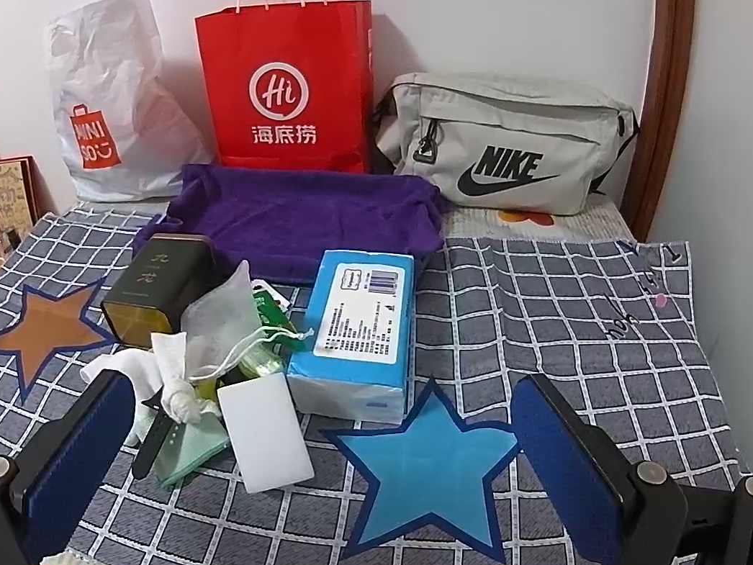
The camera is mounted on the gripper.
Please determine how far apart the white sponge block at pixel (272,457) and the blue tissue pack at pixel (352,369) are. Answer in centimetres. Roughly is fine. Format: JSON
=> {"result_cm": 9}
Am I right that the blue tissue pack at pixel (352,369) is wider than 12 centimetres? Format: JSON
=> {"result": false}
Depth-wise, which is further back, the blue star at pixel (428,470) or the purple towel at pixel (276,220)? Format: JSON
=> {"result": "purple towel"}
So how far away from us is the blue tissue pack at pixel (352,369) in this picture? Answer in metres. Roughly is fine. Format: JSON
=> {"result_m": 0.32}
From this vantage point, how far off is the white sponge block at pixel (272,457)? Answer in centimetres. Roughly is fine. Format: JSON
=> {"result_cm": 28}
